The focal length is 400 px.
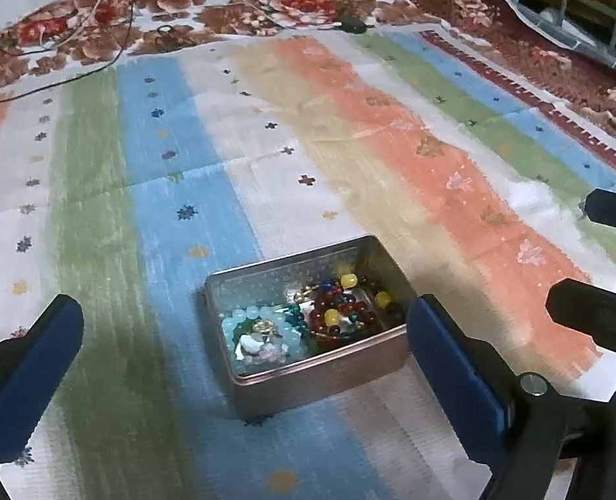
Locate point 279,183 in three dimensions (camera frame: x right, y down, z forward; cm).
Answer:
(-3.3, -7.7, 46.0)

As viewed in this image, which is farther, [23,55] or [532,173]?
[23,55]

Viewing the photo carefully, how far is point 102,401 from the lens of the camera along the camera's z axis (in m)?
0.266

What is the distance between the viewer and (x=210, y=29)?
782 millimetres

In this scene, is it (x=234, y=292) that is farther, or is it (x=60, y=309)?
(x=234, y=292)

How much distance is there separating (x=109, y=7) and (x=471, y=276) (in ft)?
3.308

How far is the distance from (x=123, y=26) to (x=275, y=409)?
35.81 inches

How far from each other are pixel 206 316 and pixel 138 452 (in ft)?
0.440

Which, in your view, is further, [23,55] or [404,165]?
[23,55]

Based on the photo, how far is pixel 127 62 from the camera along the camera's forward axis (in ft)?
2.207

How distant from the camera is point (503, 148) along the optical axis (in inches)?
21.94

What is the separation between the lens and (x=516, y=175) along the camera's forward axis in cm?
50.9

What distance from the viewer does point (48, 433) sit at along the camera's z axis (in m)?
0.237

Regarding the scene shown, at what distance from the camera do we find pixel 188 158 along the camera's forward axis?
48.1cm

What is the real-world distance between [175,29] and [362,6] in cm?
49.3

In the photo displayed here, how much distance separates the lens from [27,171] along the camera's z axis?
0.436 metres

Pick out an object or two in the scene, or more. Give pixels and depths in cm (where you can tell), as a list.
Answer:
- pale turquoise bead bracelet (260, 333)
- metal tin (309, 372): 25.2 cm
- striped cloth (172, 150): 49.2 cm
- floral bedspread (270, 0): 86.8 cm

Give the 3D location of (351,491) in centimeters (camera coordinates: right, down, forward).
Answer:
(3.6, 16.6, 23.9)
